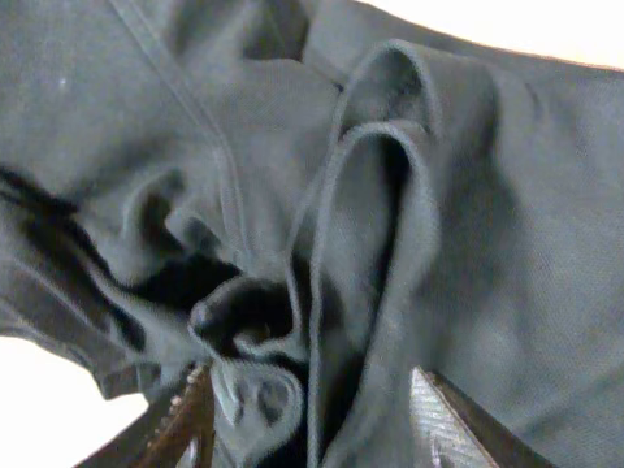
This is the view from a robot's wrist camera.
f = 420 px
**Question:** Is it more than 7.1 cm from the camera to the surface at (498, 272)? Answer yes or no.
**Answer:** Yes

**Question:** Is it more than 8.6 cm from the camera to the surface at (362, 299)? Answer yes or no.
**Answer:** Yes

**Question:** Is it more than 30 cm from the camera to the surface at (116, 328)? Answer yes or no.
**Answer:** No

**Question:** Is it more than 8 cm from the camera to the surface at (485, 43)? Answer yes or no.
**Answer:** Yes

**Question:** Is it more than 6 cm from the camera to the surface at (473, 204)? Answer yes or no.
**Answer:** Yes

**Question:** Is it more than 30 cm from the camera to the surface at (180, 304)? Answer yes or no.
**Answer:** No

**Question:** Please estimate how far the surface at (473, 204) lies from the surface at (485, 43).
**Answer:** 6.9 cm

**Question:** Tell me the distance from the camera to the surface at (225, 200).
**Answer:** 15.9 cm

